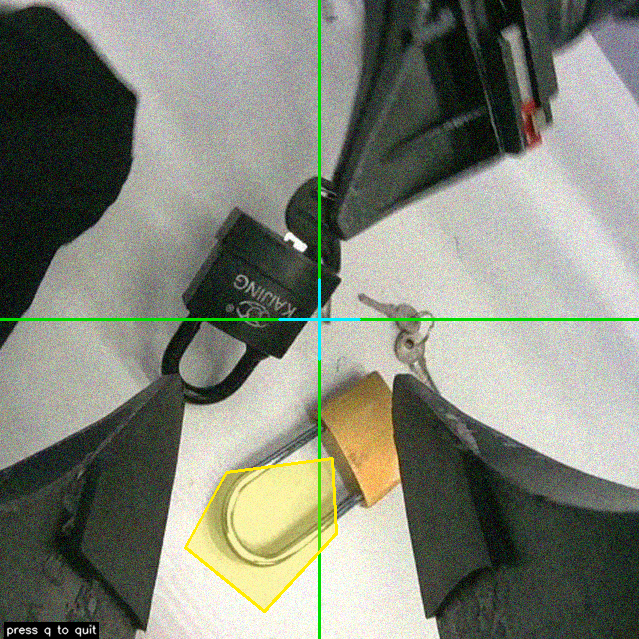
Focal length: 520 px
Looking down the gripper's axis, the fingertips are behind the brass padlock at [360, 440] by 40 millimetres.
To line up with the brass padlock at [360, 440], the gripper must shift right.
